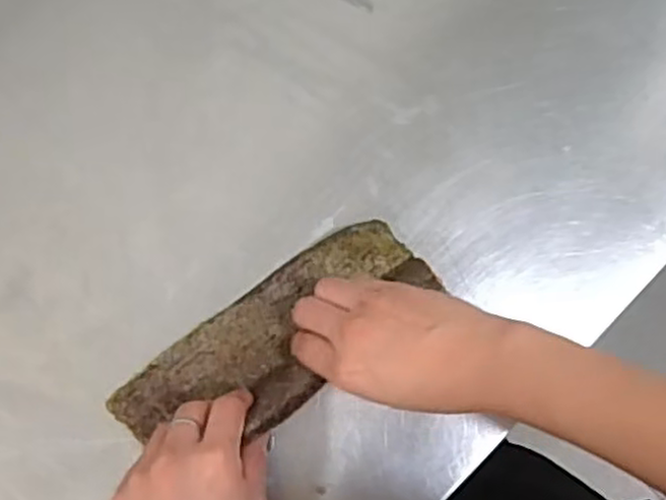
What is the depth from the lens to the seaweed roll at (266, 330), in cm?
46.1
